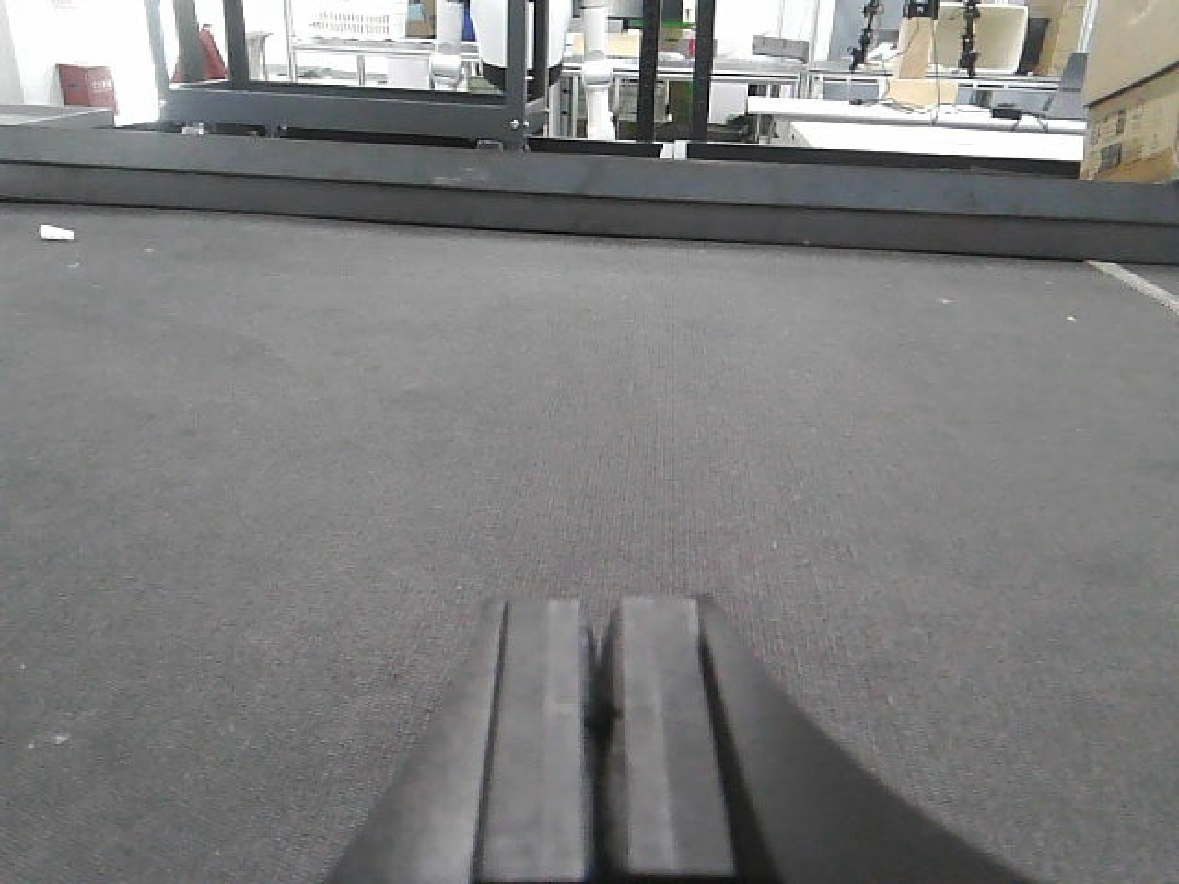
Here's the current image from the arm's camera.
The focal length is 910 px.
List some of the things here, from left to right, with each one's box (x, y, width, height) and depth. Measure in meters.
- cardboard box: [1081, 68, 98, 114]; 0.949 m
- cardboard box: [1083, 0, 96, 105]; 0.952 m

